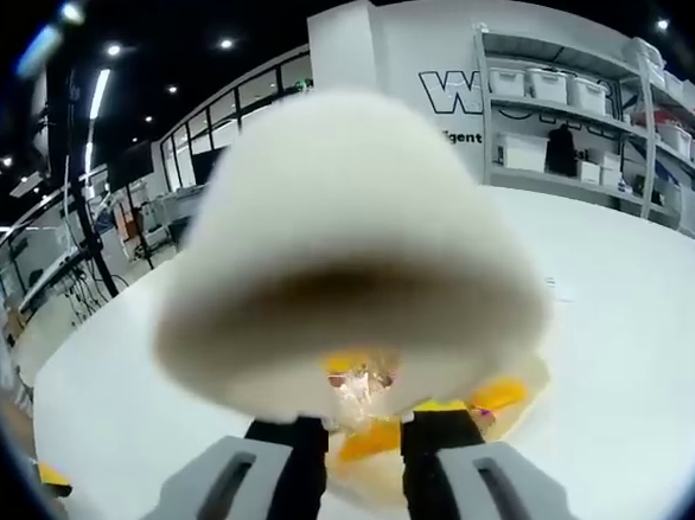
The real-world distance between pixel (221, 106) and pixel (544, 135) is approximately 470 centimetres.
The real-world distance between pixel (184, 406) and pixel (199, 174) is approximately 275 centimetres.
The real-world distance between pixel (153, 236) and pixel (523, 419) is approximately 452 centimetres.
The picture puts pixel (544, 135) at a depth of 153 centimetres.
Pixel (153, 236) appears at a camera distance of 317 centimetres.
Seen from the camera, pixel (199, 174) lies at a depth of 224 centimetres.
Between pixel (552, 268) and pixel (184, 406), the greater distance from the camera belongs to pixel (552, 268).
Comparing how far pixel (221, 106) and pixel (523, 419) are from the camera, the farther is pixel (221, 106).
